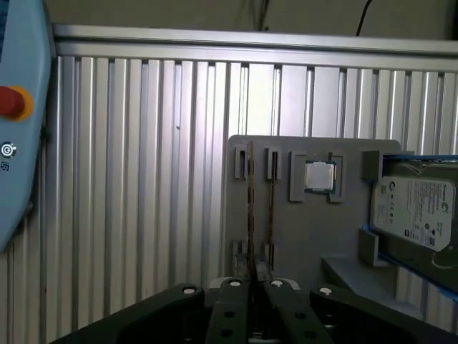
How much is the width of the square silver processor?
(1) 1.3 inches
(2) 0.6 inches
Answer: 1
